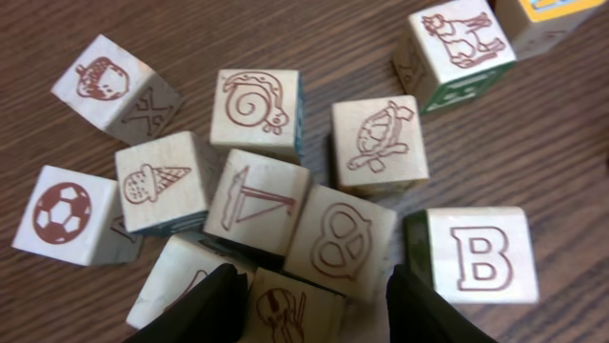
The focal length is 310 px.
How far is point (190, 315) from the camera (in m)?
0.066
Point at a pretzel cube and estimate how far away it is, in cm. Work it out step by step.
Location: (340, 242)
Edges: (297, 226), (386, 259)
Size in the image = √((386 − 297)² + (259 − 226)²) = 95 px
Physical size ≈ 3.0 cm
Distance = focal length × physical size / size in the image = 310 × 3.0 / 95 = 9.8 cm
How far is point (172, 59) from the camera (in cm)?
15.3
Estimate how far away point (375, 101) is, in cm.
10.9
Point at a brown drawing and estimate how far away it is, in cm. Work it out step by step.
Location: (285, 310)
Edges: (258, 315), (303, 315)
Size in the image = 303 − 258 = 45 px
Physical size ≈ 1.3 cm
Distance = focal length × physical size / size in the image = 310 × 1.3 / 45 = 9.0 cm
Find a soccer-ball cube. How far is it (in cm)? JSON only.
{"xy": [62, 215], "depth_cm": 10.7}
